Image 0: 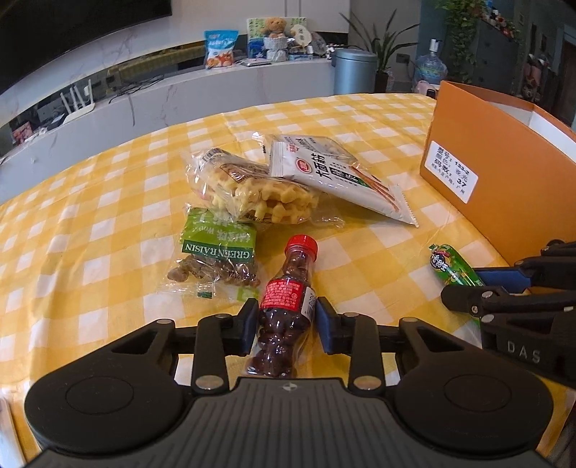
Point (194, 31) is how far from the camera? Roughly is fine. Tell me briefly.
The depth is 1.12 meters.
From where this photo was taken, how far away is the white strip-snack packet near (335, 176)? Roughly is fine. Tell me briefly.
0.21 meters.
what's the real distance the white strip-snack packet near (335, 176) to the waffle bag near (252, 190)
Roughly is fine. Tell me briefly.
approx 0.08 meters
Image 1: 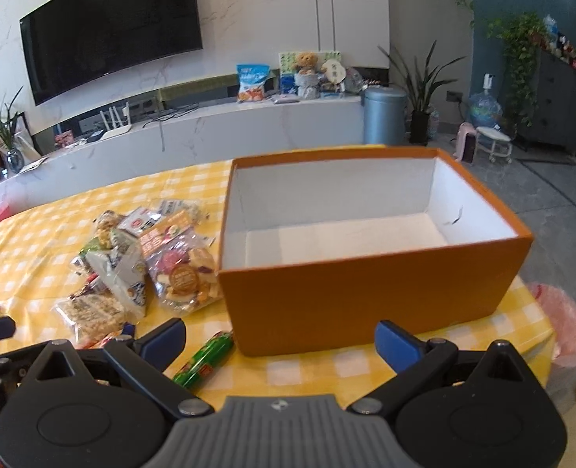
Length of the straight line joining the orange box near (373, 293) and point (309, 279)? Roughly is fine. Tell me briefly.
Estimated: 0.06 meters.
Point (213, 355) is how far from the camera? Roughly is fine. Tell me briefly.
About 0.27 meters from the camera.
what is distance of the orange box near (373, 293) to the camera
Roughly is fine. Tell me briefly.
0.24 meters from the camera.
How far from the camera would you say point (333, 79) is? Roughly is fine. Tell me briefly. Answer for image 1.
It's roughly 1.62 meters from the lens.
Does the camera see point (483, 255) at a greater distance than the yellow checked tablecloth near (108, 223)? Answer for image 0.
No
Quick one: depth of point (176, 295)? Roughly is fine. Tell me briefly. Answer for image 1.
Around 0.31 meters.
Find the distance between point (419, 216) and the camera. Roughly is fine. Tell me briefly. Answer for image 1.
0.44 meters.
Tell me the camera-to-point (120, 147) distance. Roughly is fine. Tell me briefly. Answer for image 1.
1.51 meters.
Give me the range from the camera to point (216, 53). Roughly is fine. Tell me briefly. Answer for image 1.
Approximately 1.51 meters.
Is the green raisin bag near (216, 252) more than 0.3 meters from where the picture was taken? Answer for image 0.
No
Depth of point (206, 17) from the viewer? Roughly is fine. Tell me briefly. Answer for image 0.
Depth: 1.08 meters.
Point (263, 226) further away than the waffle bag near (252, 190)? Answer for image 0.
Yes
